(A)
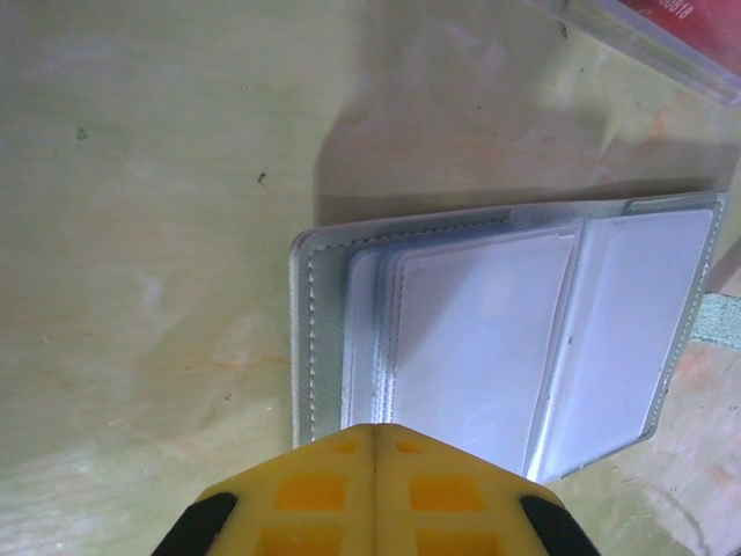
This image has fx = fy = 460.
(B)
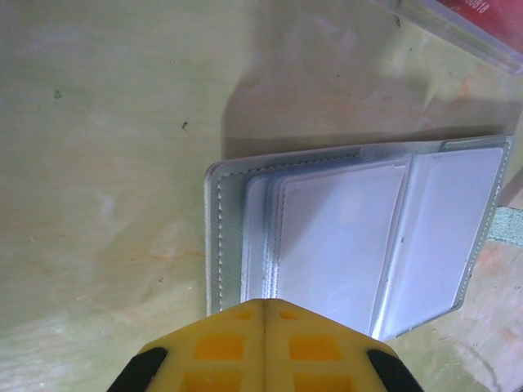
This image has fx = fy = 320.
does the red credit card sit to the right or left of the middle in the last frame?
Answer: Right
